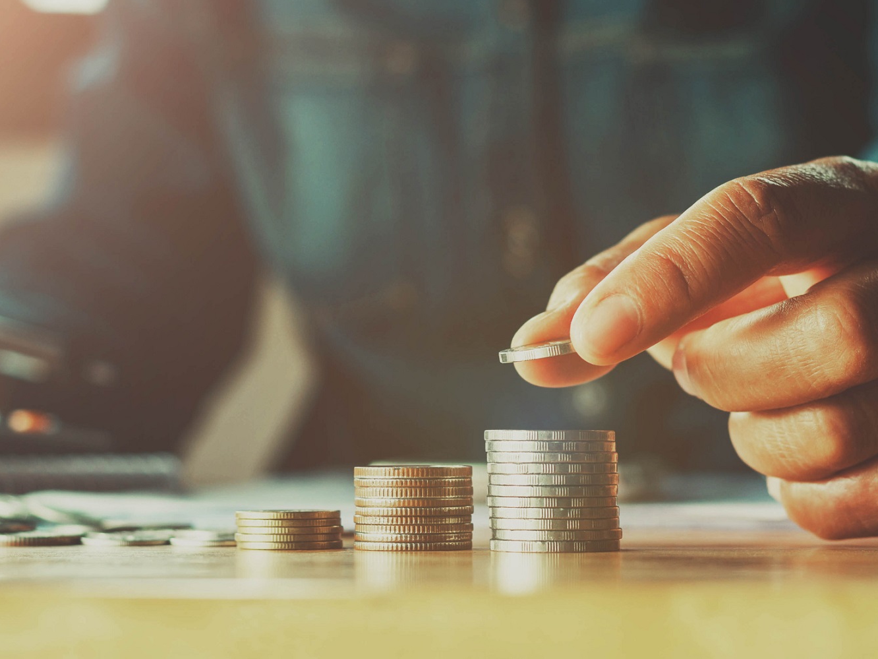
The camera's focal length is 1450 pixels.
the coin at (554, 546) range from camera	26.3 centimetres
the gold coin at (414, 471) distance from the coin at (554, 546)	3.0 centimetres
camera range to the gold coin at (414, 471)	27.5 centimetres
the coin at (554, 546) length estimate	2.4 centimetres
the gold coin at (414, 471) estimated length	2.2 centimetres
